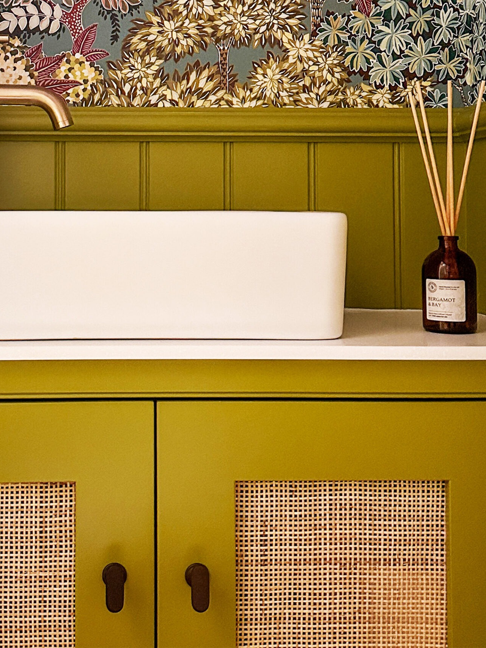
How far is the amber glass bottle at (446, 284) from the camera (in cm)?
103.3
